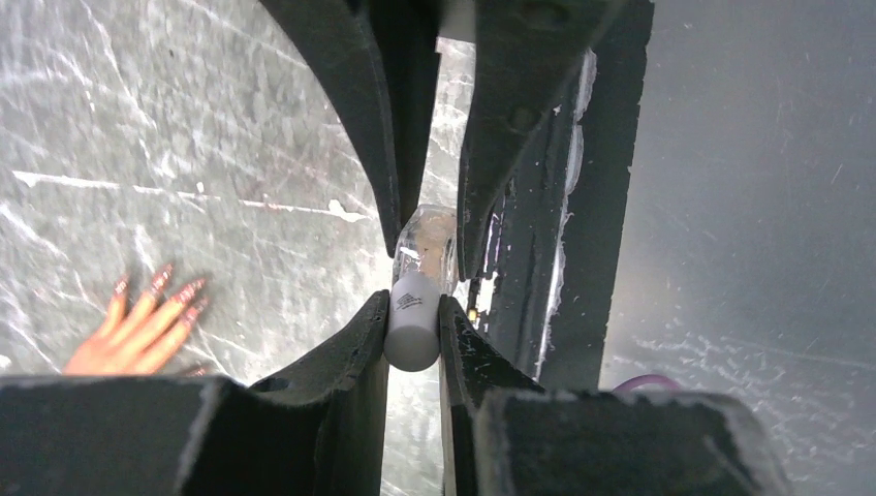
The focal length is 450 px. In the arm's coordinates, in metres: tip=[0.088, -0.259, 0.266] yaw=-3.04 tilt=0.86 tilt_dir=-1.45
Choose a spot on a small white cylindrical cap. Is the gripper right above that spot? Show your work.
Small white cylindrical cap: pixel (411, 330)
Going straight down, the gripper lands at: (418, 303)
Offset right in the picture ≈ 0.001 m
Offset up in the picture ≈ -0.003 m
Picture right, in the arm's axes = (cos(yaw), sin(yaw)) = (cos(-3.04), sin(-3.04)) = (-0.995, -0.101)
Picture up, in the arm's axes = (-sin(yaw), cos(yaw)) = (0.101, -0.995)
Move = offset right × picture right + offset up × picture up = 0.001 × (-0.995, -0.101) + (-0.003) × (0.101, -0.995) = (-0.001, 0.003) m
Target = tip + move = (0.088, -0.259) + (-0.001, 0.003) = (0.087, -0.256) m
Distance to move = √((-0.001)² + 0.003²) = 0.003 m
Lined up (within 0.02 m)? 0.003 < 0.02, so yes
